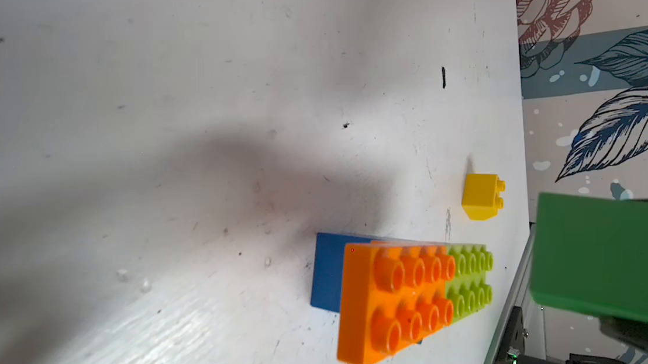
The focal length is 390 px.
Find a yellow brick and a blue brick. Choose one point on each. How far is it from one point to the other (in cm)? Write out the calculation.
Yellow brick: pixel (481, 196), depth ~ 35.8 cm
Blue brick: pixel (327, 276), depth ~ 18.0 cm
Gap in the image plane ~ 12.8 cm
Depth gap = 35.8 - 18.0 = 17.8 cm
Straight-line distance = sqrt(gap in the image plane**2 + depth gap**2) = sqrt(12.8**2 + 17.8**2) = 21.9 cm
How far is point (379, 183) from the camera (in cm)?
23.5
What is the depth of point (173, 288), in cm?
12.4
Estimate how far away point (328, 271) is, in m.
0.180
